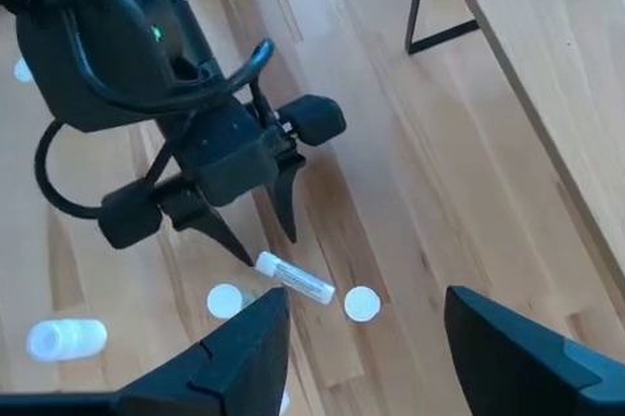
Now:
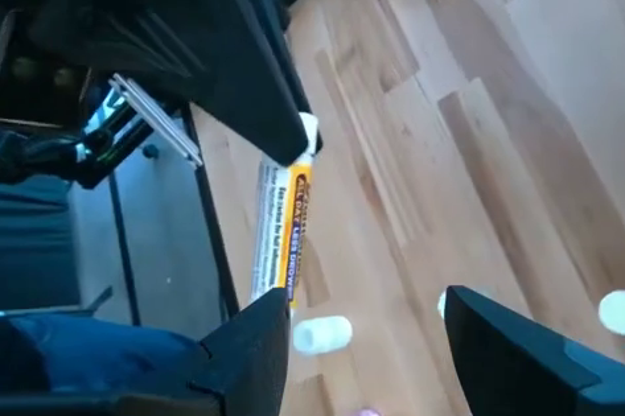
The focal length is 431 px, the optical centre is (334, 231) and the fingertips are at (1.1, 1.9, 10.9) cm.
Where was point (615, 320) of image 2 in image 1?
[355, 310]
